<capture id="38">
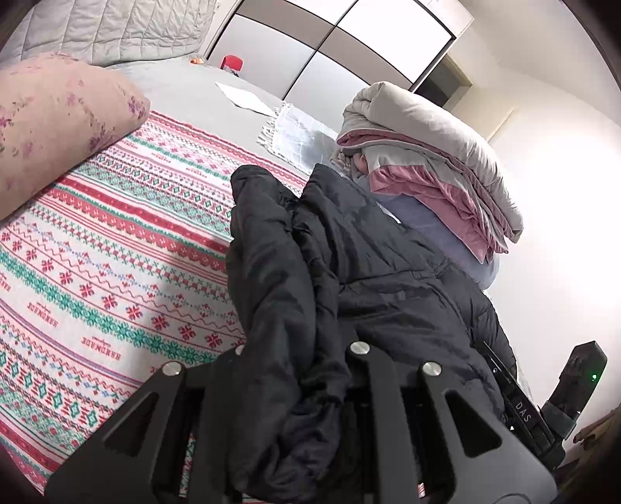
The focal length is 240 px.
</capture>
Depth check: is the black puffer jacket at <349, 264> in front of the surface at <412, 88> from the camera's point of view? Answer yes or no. yes
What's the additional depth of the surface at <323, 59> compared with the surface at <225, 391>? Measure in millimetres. 1503 millimeters
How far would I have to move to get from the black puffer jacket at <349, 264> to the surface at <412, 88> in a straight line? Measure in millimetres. 2332 millimeters
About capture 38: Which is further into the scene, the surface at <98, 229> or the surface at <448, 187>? the surface at <448, 187>
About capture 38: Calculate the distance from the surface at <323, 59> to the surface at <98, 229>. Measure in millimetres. 2109 millimeters
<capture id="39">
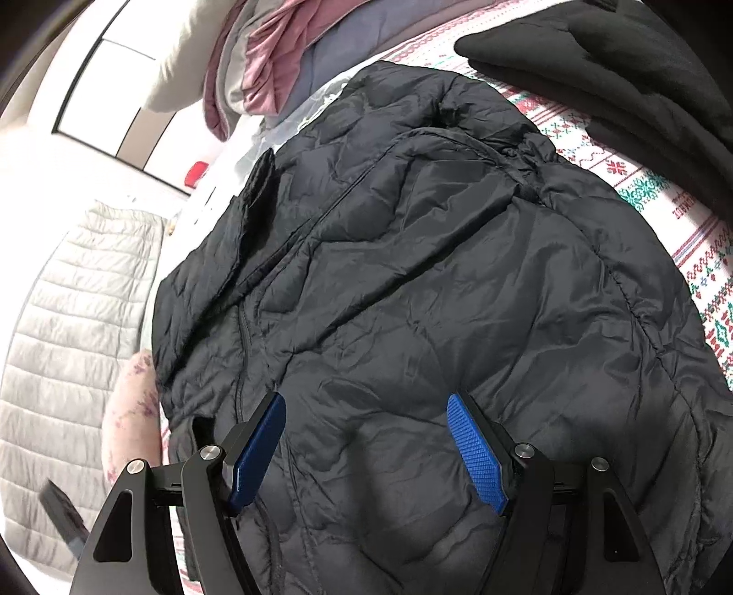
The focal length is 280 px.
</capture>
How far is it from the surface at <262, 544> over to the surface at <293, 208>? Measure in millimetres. 296 millimeters
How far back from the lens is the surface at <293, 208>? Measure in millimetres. 232 millimeters
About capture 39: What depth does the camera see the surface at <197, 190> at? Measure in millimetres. 1098 millimeters
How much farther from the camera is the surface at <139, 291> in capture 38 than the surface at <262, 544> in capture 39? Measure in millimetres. 37 millimeters
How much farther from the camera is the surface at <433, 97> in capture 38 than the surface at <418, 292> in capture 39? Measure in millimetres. 2186 millimeters
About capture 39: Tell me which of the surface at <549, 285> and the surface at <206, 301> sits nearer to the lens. the surface at <549, 285>
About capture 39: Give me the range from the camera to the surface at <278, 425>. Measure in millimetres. 100 millimeters
